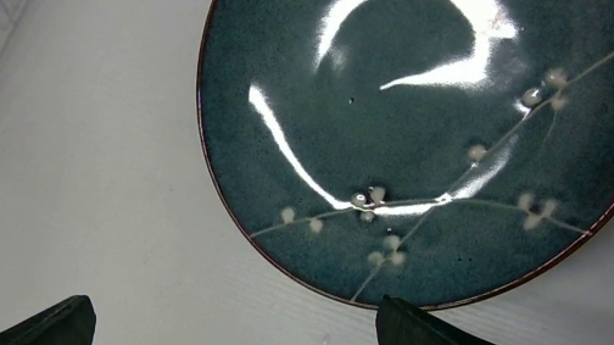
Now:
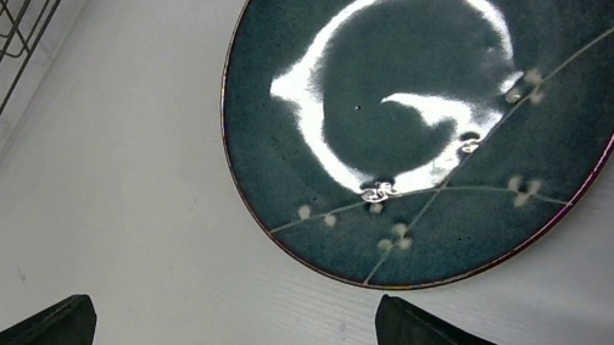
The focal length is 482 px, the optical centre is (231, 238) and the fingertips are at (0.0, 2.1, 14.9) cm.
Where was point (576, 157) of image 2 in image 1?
[601, 179]
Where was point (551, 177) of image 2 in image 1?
[569, 199]
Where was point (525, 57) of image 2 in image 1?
[549, 54]
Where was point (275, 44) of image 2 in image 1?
[259, 20]
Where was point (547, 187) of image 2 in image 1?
[564, 210]
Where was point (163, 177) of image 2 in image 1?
[136, 163]
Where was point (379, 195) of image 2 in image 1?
[370, 202]
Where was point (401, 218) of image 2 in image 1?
[394, 230]
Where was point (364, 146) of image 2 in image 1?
[357, 145]
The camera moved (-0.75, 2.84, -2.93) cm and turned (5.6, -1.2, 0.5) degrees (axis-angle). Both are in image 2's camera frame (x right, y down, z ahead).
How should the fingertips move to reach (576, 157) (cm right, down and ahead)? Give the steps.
Same point in image 1: (601, 179)
Lens distortion: small
With the camera's turn undone = (601, 179) rotated by (-5.6, 1.2, -0.5) degrees = (614, 223)
Parallax in y = 223 - 157 = 66 px
Pixels from centre = 223 - 238 = -15 px
Depth = (focal length * move down - pixels from centre * move ahead) / parallax = (482 * 2.84 - (-15) * (-2.93)) / 66 = (1368.88 - 43.95) / 66 = 1324.93 / 66 = 20.1 cm
Right of the camera ≈ 14.6 cm
Down from the camera ≈ -3.4 cm
From the fingertips = (right, down, depth) - fingertips = (14.6, -3.4, 20.1) - (0.0, 2.1, 14.9) = (14.6, -5.5, 5.2) cm
Is that point where the fingertips would close? no
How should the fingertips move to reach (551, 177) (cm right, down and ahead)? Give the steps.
Same point in image 1: (569, 199)
Lens distortion: small
With the camera's turn undone = (569, 199) rotated by (-5.6, 1.2, -0.5) degrees = (583, 243)
Parallax in y = 243 - 177 = 66 px
Pixels from centre = 243 - 238 = 5 px
Depth = (focal length * move down - pixels from centre * move ahead) / parallax = (482 * 2.84 - 5 * (-2.93)) / 66 = (1368.88 - (-14.65)) / 66 = 1383.53 / 66 = 21.0 cm
Right of the camera ≈ 14.2 cm
Down from the camera ≈ -2.7 cm
From the fingertips = (right, down, depth) - fingertips = (14.2, -2.7, 21.0) - (0.0, 2.1, 14.9) = (14.2, -4.8, 6.1) cm
Is that point where the fingertips would close? no
